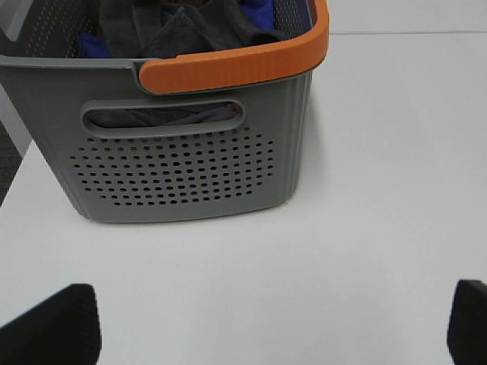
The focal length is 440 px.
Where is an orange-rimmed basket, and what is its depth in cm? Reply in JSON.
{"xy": [231, 75], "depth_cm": 31.1}
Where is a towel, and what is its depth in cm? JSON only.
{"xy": [171, 32], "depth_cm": 46.0}
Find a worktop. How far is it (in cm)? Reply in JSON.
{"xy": [392, 180], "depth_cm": 49.4}
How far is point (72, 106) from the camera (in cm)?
32.4
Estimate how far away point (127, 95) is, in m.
0.315
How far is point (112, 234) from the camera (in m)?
0.441
